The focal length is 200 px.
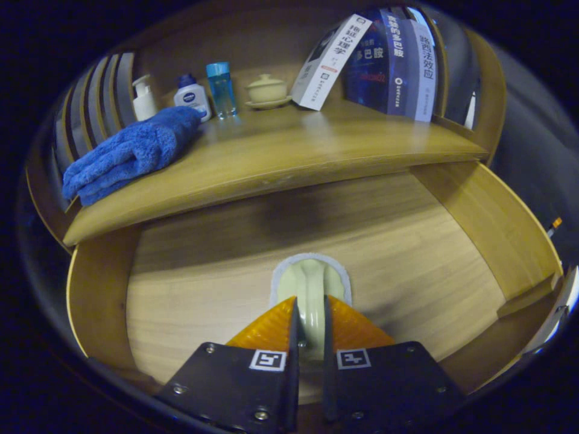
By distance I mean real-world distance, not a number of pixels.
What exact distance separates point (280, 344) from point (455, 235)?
0.825 feet

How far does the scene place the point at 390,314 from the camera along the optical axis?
0.140m

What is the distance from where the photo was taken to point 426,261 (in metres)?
0.174

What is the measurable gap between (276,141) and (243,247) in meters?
0.135

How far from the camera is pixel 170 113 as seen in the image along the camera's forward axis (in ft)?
0.566

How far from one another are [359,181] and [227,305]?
0.858ft

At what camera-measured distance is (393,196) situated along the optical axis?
256 mm

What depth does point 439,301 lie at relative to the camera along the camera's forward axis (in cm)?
13.7

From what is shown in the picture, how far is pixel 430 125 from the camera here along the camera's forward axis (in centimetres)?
20.3

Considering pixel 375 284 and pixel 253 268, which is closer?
pixel 375 284

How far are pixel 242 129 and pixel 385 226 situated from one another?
0.224 metres

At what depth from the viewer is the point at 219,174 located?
5.49 inches

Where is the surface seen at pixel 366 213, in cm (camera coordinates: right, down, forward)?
(9.7, -0.6, 23.8)

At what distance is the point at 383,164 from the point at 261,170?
0.308ft

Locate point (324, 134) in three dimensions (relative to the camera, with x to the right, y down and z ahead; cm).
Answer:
(3.1, -9.2, 17.5)

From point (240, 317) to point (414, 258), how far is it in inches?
7.60

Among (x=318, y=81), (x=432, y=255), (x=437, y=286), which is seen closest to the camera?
(x=437, y=286)

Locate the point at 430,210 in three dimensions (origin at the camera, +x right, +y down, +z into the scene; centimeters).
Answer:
(19.7, -1.3, 22.8)

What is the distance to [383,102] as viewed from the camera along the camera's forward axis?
0.743 ft

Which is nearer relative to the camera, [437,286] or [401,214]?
[437,286]

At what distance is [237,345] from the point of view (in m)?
0.076

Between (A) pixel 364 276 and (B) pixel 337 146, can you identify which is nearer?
(B) pixel 337 146

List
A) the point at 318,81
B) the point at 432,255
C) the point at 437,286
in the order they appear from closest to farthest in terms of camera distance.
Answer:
the point at 437,286, the point at 432,255, the point at 318,81
